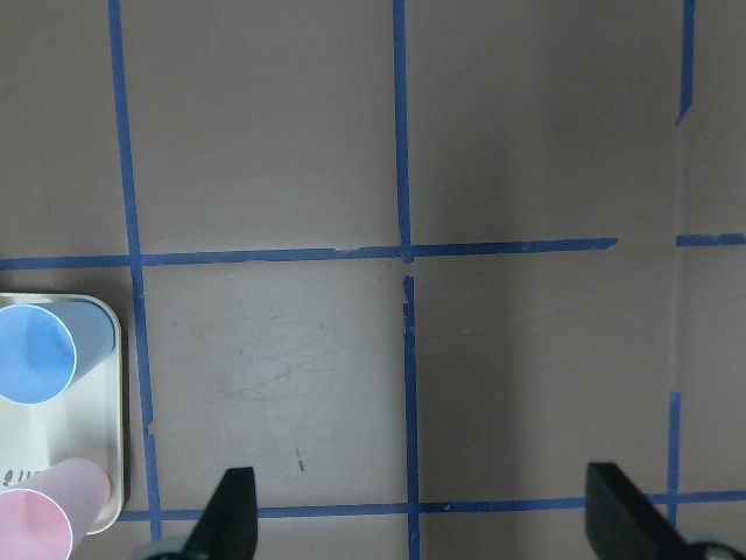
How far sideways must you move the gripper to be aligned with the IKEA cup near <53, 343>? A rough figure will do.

12 inches to the left.

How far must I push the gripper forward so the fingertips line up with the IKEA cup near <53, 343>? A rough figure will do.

Around 12 inches.

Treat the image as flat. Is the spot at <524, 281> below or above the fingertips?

In the image, the spot at <524, 281> is above the fingertips.

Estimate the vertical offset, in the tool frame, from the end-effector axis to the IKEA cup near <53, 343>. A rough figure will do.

1 inch down.

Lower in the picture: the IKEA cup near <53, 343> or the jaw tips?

The jaw tips are lower in the picture.

